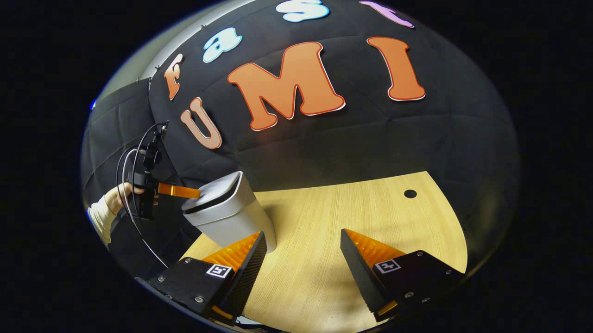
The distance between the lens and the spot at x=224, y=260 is 0.08 meters.
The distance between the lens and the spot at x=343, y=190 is 0.63 meters.
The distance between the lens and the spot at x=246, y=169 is 0.70 meters.
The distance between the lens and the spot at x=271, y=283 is 0.31 meters.
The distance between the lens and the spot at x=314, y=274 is 0.32 meters.
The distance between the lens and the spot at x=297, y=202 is 0.65 meters.
